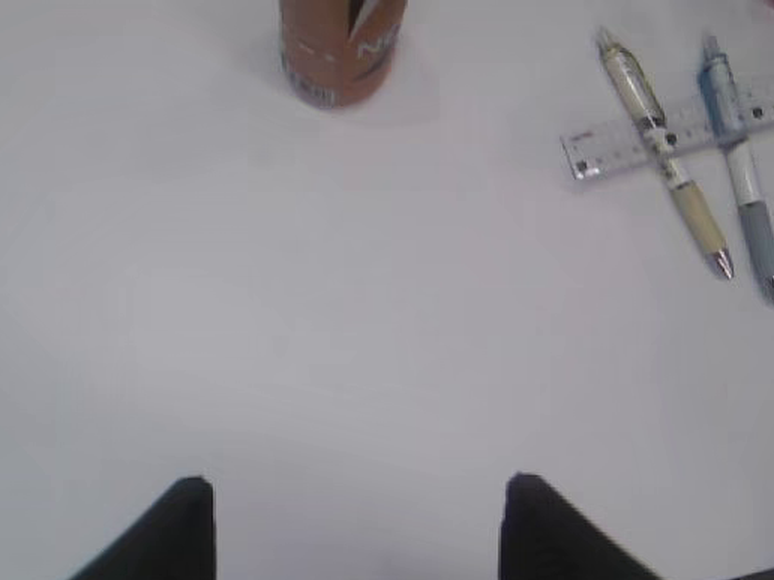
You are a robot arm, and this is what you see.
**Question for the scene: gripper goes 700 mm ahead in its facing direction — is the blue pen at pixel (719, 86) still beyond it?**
no

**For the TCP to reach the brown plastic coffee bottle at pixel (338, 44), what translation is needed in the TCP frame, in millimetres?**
left by 7 mm, then up by 75 mm, then forward by 241 mm

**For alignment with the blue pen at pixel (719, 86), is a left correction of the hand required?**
no

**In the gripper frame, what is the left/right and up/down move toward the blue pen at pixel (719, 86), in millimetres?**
right by 193 mm, then up by 54 mm

